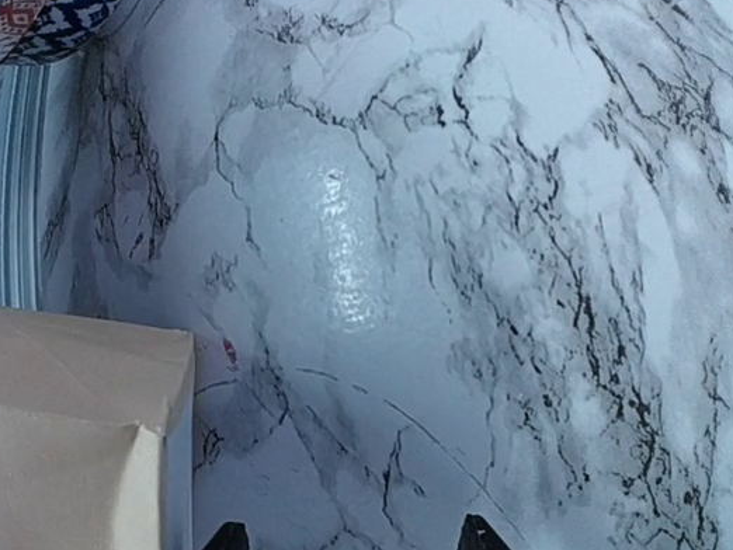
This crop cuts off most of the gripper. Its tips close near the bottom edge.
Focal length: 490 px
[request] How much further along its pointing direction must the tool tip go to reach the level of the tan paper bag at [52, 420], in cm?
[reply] 0.9cm
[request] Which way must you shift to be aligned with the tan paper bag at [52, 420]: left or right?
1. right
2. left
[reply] 2. left
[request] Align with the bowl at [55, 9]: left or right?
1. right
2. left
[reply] 2. left
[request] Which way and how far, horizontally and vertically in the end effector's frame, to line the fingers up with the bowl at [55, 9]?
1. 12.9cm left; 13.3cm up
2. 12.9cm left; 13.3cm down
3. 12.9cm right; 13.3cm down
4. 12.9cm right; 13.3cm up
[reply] 1. 12.9cm left; 13.3cm up
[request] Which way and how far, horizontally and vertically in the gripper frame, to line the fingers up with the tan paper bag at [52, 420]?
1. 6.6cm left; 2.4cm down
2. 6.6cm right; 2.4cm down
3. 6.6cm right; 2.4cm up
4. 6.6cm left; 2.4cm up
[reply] 4. 6.6cm left; 2.4cm up
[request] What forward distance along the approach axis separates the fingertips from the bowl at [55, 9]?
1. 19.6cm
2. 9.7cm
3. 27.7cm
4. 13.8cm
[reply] 4. 13.8cm
